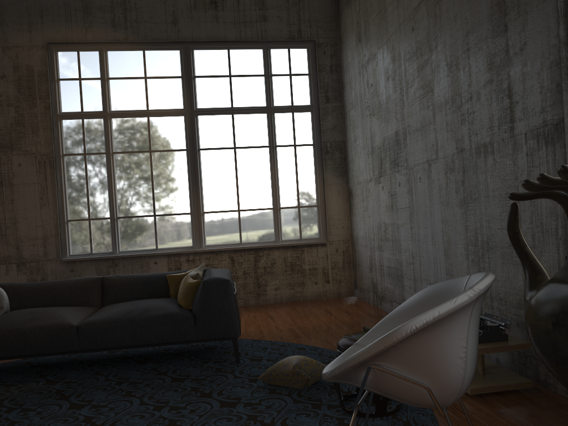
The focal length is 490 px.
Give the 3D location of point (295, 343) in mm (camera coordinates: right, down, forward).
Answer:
(123, 1240, 5313)

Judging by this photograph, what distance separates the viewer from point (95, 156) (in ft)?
25.6

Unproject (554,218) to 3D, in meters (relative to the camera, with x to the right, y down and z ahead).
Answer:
(1.84, -0.07, 3.34)

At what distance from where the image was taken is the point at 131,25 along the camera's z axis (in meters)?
7.81

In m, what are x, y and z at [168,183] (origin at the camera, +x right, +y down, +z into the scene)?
(-1.87, -0.74, 7.97)

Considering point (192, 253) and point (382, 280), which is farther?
point (192, 253)

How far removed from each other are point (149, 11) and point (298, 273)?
16.0 ft

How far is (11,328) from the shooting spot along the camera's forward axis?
177 inches

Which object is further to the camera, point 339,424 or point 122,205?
point 122,205

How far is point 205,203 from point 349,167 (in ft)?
8.04

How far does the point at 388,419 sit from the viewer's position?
3.16m

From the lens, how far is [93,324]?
453cm

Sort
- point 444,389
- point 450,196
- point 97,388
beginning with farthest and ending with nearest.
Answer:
1. point 450,196
2. point 97,388
3. point 444,389

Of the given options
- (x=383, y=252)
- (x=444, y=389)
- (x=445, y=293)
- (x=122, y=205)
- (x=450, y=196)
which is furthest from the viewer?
(x=122, y=205)

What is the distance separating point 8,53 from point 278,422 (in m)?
7.22

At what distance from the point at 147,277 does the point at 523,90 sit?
4092 millimetres

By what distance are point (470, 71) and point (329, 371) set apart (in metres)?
3.24

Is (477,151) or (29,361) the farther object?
(29,361)

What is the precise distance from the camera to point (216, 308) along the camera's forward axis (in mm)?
4604

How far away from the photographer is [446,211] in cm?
488

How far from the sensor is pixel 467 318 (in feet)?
6.54

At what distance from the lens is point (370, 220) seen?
7.26 meters

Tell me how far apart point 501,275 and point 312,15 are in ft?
19.4
